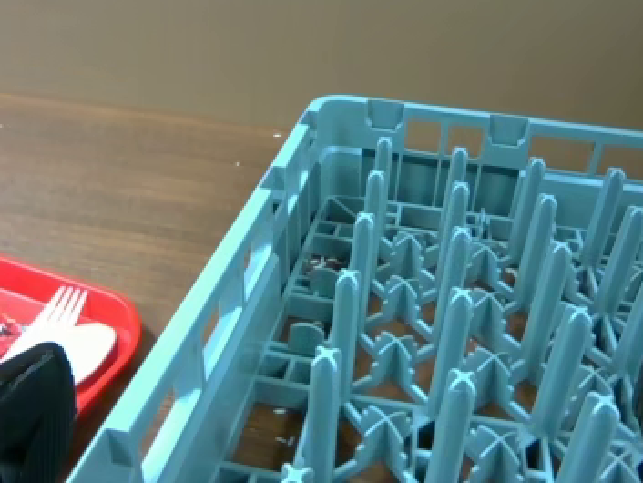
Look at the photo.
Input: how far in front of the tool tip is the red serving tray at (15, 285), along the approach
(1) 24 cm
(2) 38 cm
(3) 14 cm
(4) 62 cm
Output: (1)
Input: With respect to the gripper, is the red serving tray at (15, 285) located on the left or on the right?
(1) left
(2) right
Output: (1)
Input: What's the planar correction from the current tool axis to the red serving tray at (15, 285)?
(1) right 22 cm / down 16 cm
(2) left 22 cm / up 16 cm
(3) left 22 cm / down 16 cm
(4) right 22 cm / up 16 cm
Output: (3)
